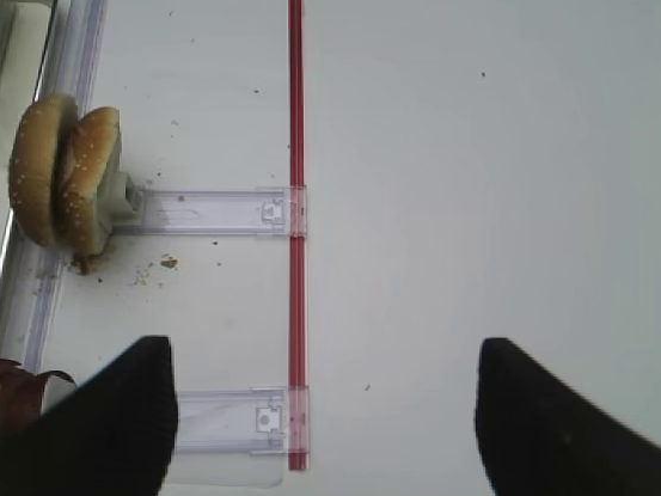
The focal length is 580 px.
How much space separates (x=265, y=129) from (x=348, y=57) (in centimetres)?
9.6

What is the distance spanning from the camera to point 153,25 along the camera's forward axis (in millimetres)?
471

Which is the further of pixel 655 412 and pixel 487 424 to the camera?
pixel 655 412

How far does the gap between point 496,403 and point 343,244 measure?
0.304m

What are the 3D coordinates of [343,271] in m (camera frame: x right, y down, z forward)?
(0.009, 0.016, 0.403)

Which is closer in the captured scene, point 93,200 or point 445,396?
point 93,200

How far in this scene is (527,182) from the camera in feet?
1.437

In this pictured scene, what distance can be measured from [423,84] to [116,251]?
0.877 ft

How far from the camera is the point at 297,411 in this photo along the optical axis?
36.6 cm

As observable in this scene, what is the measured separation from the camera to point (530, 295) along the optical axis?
0.404 meters

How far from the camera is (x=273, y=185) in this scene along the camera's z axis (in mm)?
424

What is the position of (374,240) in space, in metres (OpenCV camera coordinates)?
(0.031, -0.005, 0.413)

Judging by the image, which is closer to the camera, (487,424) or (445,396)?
(487,424)

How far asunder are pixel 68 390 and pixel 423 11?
1.300 ft

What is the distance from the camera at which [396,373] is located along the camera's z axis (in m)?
0.379

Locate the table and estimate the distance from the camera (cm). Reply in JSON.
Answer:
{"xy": [479, 132], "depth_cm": 45.2}

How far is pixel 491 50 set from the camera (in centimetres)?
48.3

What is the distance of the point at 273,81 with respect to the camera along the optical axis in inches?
18.03
